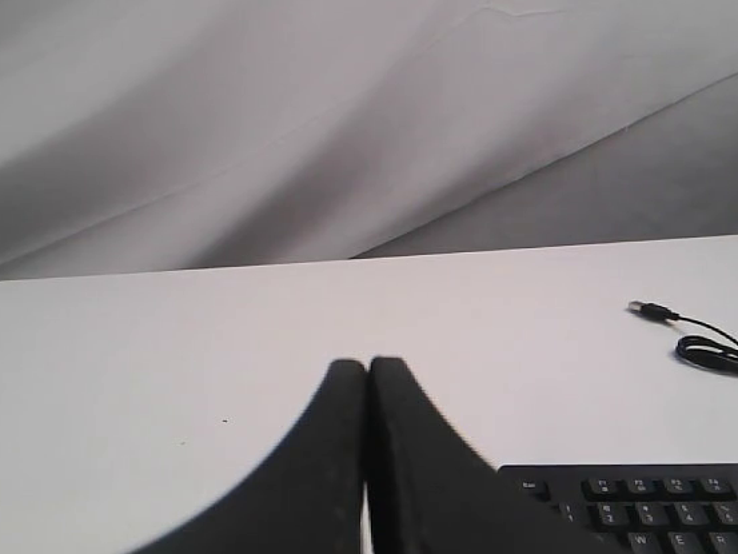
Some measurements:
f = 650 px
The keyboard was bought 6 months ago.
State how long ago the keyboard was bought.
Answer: The keyboard was bought 6 months ago.
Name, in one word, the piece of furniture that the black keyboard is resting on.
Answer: Table
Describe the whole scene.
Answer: Dark gripper fingers reach in from the bottom of the view over a white tabletop. Part of a black keyboard is at the lower right, and a coiled black cable with a USB plug lies behind it. A pale, creased fabric-like backdrop hangs behind the table.
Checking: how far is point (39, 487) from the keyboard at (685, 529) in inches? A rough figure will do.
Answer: 14 inches
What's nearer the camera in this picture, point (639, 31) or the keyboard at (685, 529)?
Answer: the keyboard at (685, 529)
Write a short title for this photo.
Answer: Gripper above a white table
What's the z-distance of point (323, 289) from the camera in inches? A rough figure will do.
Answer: 23 inches
